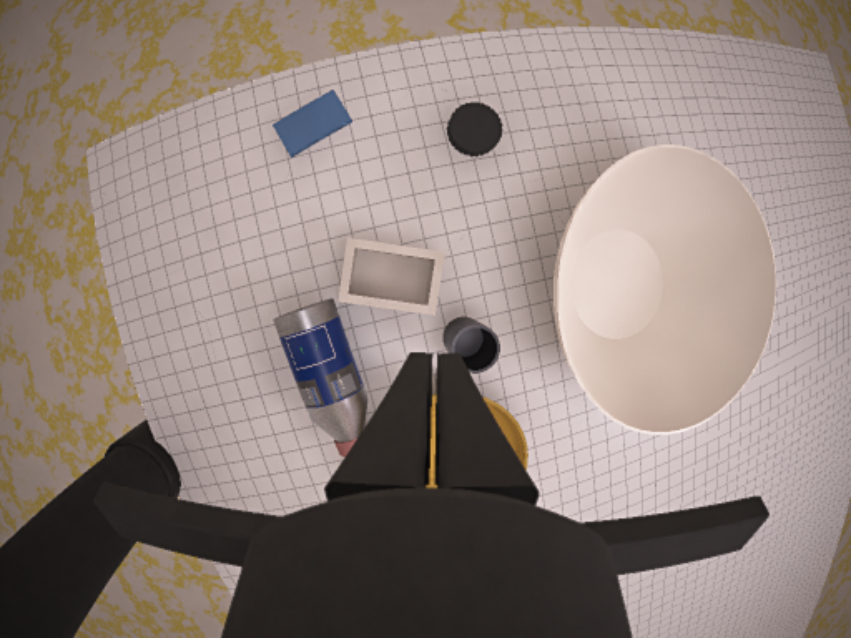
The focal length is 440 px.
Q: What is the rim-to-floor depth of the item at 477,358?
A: roughly 0.047 metres
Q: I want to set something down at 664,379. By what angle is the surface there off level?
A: roughly 60 deg
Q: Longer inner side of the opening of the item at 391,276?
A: roughly 0.064 metres
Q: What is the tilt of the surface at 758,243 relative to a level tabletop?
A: roughly 74 deg
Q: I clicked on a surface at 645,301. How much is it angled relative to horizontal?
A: roughly 0 deg
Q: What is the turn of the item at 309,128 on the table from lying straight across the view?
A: roughly 30 deg
